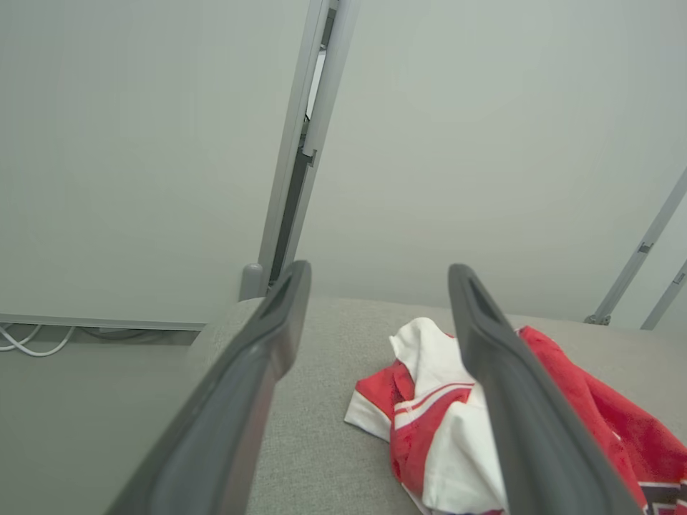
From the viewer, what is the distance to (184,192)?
669mm

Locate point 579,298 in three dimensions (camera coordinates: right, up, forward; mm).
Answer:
(782, -138, 1085)

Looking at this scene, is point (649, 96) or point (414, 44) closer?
point (414, 44)

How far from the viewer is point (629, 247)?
102.7cm

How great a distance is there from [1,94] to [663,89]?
4.394ft

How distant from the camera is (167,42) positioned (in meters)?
0.56

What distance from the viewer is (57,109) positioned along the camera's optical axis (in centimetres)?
56.8

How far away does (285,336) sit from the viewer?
0.291 ft

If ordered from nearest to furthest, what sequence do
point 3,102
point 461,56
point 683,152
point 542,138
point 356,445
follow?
point 356,445
point 3,102
point 461,56
point 542,138
point 683,152

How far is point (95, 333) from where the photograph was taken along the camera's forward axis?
81.6 cm

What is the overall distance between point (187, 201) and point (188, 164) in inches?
2.70

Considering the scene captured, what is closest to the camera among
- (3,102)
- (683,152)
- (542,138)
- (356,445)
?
(356,445)

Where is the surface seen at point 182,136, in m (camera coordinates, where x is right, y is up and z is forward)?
(-0.274, 0.206, 0.625)

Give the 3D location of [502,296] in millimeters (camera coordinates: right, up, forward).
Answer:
(467, -115, 992)

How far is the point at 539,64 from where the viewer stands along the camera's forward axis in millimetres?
685

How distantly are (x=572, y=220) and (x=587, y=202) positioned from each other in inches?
2.54

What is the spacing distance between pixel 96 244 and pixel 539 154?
94.9 cm

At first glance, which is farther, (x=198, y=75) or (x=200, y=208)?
(x=200, y=208)

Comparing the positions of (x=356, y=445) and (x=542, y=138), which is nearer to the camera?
(x=356, y=445)

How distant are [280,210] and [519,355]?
2.256ft

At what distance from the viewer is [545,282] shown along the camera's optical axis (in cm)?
101.0

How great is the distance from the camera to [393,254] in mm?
841

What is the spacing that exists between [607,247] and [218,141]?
3.636 feet
